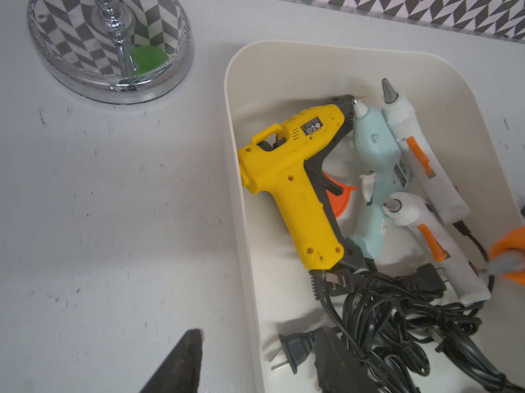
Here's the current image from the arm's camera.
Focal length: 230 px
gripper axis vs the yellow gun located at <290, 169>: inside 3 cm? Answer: No.
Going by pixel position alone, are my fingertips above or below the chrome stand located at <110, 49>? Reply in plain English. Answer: In the photo, the fingertips are below the chrome stand located at <110, 49>.
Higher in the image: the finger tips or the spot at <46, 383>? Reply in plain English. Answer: The finger tips are higher in the image.
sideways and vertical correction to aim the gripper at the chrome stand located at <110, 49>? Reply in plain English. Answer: 12.6 cm to the left and 10.8 cm up in the gripper's own frame.
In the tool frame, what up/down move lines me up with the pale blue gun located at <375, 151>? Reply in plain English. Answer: The TCP, moving up or down in the tool frame to center on the pale blue gun located at <375, 151>, needs to go 2.3 cm up.
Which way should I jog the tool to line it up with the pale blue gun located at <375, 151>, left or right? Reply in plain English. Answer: Confirmed: right.
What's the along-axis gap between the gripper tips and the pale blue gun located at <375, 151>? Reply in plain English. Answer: Roughly 15.6 cm.
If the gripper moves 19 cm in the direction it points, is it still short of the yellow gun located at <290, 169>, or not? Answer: No.
